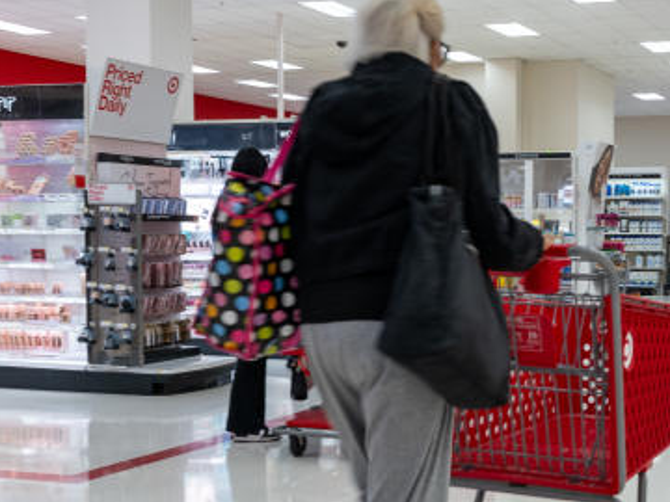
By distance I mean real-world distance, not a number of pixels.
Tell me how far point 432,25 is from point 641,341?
1.09 metres

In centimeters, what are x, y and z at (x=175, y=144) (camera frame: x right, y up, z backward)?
(-142, 97, -1042)

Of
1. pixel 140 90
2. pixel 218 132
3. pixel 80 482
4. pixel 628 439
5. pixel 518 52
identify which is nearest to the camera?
pixel 628 439

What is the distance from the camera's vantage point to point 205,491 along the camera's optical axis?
5.09 m

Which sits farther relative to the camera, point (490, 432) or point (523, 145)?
point (523, 145)

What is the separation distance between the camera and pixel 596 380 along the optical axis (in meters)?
2.78

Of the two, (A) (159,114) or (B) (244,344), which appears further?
(A) (159,114)

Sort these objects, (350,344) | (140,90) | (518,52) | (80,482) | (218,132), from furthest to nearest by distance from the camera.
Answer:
1. (518,52)
2. (218,132)
3. (140,90)
4. (80,482)
5. (350,344)

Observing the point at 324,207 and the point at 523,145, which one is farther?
the point at 523,145

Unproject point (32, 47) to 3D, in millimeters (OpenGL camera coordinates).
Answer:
(-4667, 3187, -18346)

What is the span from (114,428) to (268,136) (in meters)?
3.64

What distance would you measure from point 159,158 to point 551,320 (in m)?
6.58

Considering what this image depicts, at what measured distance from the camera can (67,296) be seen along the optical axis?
9.49m

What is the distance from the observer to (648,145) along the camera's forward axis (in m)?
23.6

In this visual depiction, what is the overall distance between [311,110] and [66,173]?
7474 mm

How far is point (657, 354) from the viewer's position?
301 cm

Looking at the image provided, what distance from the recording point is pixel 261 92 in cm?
2300

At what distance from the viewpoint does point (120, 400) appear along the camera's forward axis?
8.27 m

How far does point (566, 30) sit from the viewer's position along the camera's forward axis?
14971 mm

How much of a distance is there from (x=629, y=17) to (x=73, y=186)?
7.92 m

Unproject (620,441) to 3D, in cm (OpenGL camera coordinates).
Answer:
(72, -48, -265)

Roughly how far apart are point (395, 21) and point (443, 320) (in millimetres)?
665

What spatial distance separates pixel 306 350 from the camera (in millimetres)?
2325
